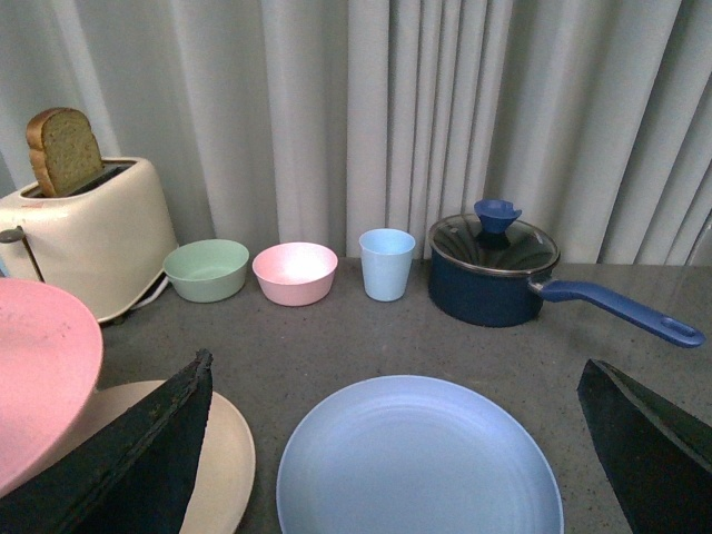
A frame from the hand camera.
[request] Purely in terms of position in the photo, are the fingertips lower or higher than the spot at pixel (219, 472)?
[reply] In the photo, the fingertips appear higher than the spot at pixel (219, 472).
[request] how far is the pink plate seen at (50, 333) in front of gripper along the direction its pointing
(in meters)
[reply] The approach-axis offset between the TCP and the pink plate seen at (50, 333) is 0.210 m.
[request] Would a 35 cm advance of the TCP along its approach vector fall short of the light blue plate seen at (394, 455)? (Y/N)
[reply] N
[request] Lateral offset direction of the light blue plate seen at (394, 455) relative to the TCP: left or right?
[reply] The light blue plate seen at (394, 455) lies to the gripper's right.
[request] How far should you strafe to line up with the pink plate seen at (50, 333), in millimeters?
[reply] The lateral move that lines the hand up with the pink plate seen at (50, 333) is 260 mm left.
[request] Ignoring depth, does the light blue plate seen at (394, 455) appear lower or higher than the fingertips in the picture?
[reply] In the picture, the light blue plate seen at (394, 455) appears lower than the fingertips.
